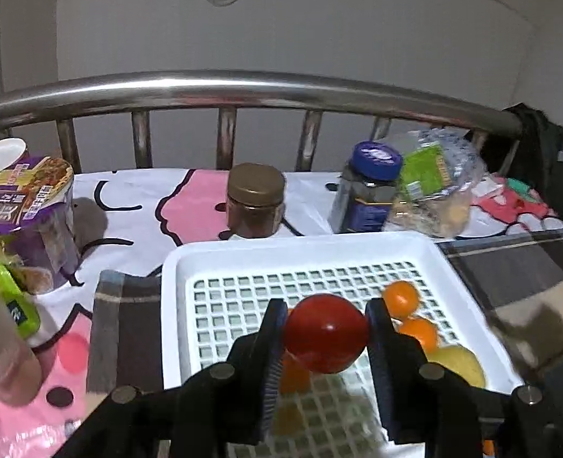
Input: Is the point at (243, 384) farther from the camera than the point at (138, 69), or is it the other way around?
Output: point at (138, 69)
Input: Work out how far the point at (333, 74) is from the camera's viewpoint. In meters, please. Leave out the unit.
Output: 1.50
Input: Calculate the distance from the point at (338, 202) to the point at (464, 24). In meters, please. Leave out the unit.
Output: 1.71
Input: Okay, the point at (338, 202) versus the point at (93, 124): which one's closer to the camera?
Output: point at (338, 202)
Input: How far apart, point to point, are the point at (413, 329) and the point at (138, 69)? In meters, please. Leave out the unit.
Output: 1.55
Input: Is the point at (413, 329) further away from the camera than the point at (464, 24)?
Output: nope
